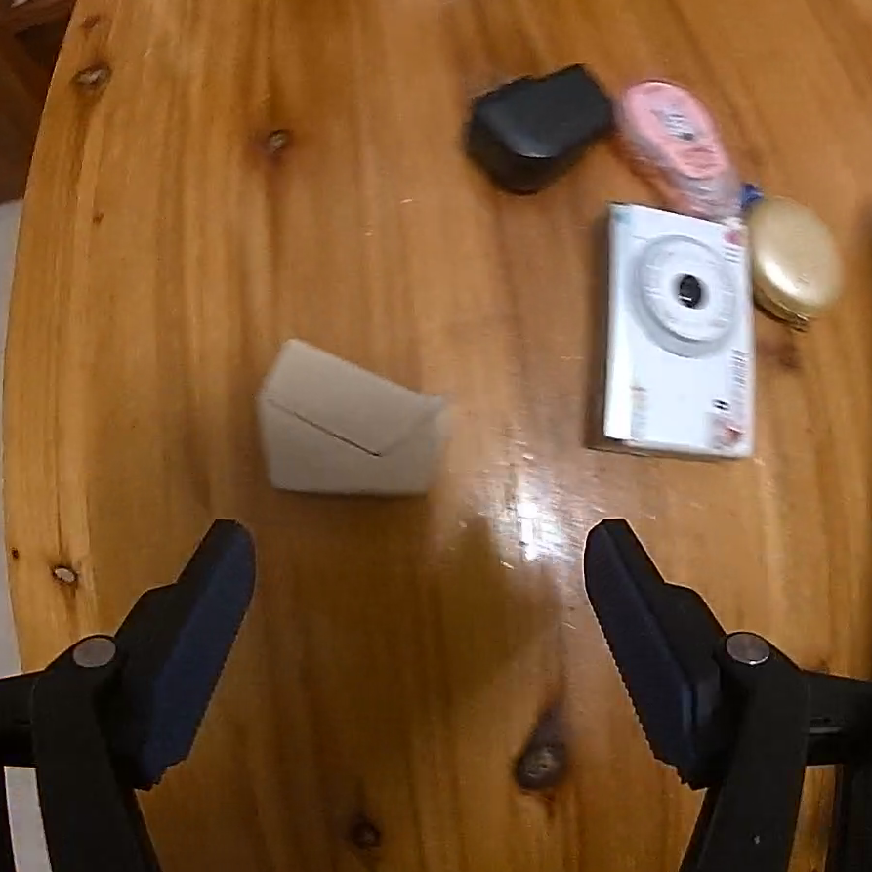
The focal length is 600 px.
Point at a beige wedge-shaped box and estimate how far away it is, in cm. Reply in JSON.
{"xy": [350, 432], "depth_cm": 18.2}
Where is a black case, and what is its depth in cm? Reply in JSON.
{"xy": [535, 124], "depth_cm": 20.8}
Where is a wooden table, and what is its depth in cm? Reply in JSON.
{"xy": [237, 134], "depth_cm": 23.4}
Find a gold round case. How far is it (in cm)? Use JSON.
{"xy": [794, 256], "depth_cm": 20.6}
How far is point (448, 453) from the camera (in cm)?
20.5
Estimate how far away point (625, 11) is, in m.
0.255
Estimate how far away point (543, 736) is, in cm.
18.3
